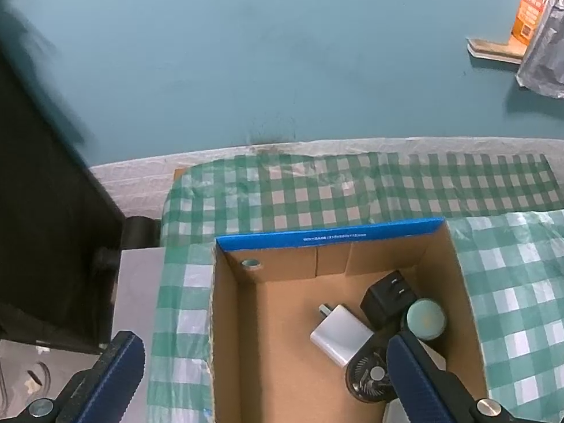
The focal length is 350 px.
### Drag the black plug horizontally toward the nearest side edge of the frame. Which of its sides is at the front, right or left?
right

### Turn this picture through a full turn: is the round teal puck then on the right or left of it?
right

